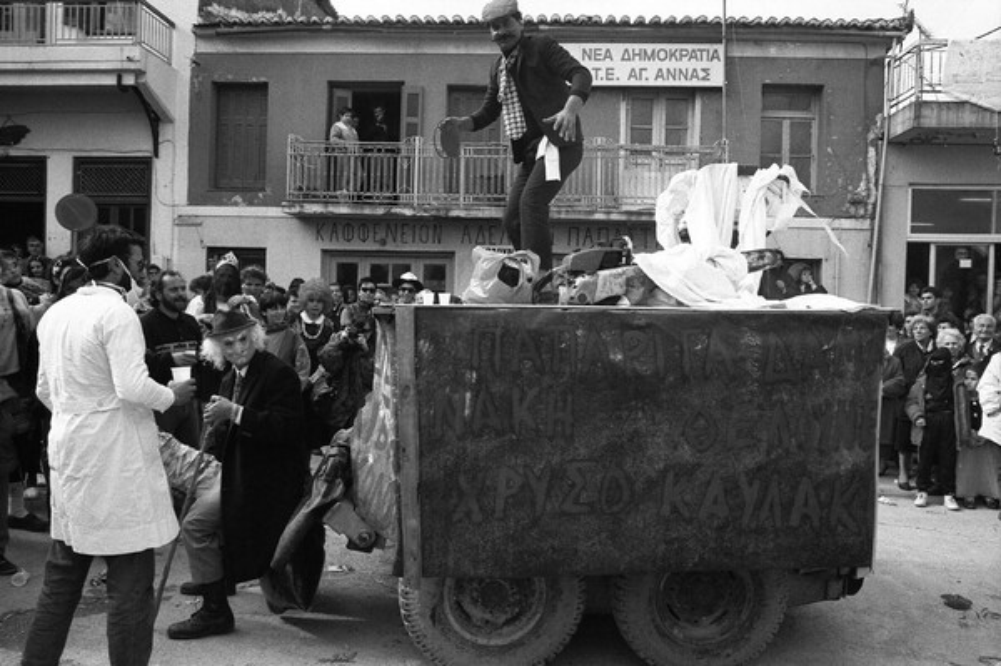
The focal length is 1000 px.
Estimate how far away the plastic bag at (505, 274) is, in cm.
500.4
